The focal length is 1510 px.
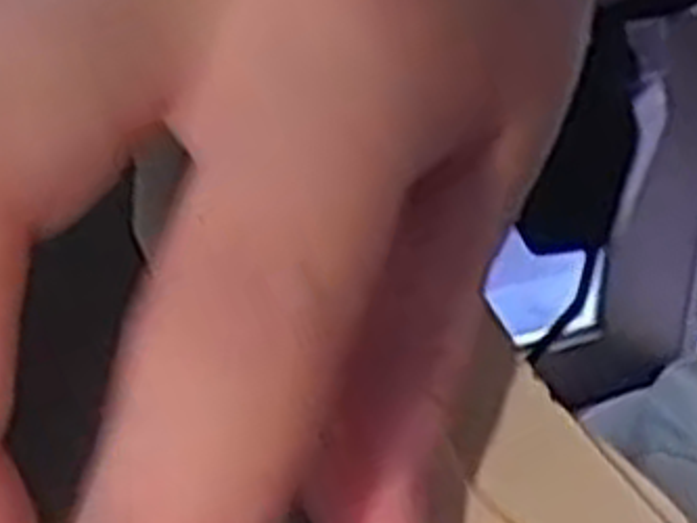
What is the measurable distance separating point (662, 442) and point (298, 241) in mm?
248

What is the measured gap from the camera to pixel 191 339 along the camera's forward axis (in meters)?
0.135

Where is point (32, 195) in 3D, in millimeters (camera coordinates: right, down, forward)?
(-30, -6, 142)

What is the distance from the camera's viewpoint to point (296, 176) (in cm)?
14.1

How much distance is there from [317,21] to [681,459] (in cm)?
22.9

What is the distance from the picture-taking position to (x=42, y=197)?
5.64 inches

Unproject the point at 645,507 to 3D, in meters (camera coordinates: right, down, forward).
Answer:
(0.036, 0.030, 0.186)

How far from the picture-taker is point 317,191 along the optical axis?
14.1 cm

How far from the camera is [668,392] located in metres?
0.394

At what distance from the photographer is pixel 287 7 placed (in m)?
0.157

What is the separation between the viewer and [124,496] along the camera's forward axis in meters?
0.131

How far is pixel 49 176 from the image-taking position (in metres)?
0.143

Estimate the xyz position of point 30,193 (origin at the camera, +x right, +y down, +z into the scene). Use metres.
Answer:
(-0.030, -0.006, 0.142)

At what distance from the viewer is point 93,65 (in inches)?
5.81
